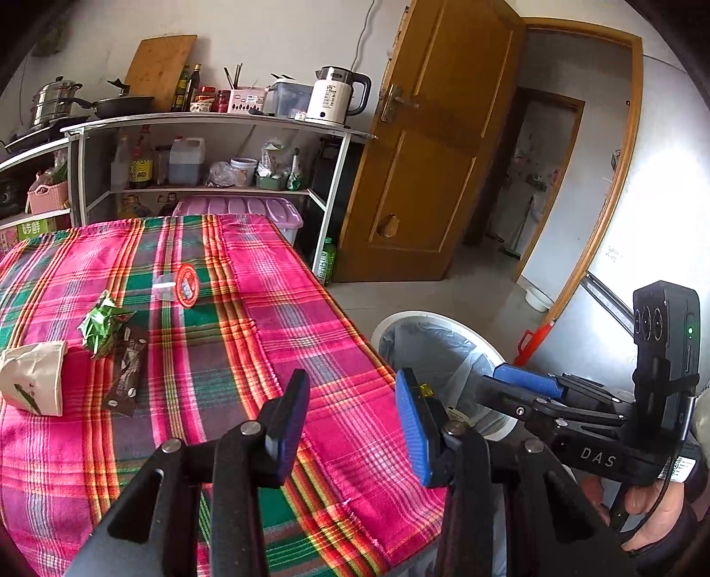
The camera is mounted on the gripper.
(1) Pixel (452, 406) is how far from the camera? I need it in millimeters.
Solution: 442 millimeters.
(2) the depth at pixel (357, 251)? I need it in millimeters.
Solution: 1292 millimeters.
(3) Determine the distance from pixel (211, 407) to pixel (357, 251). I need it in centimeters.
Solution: 117.3 centimeters.
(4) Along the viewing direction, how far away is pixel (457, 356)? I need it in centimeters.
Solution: 45.1 centimeters.
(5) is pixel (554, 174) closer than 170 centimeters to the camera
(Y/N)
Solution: N.
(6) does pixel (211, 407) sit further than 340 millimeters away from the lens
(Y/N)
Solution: N.
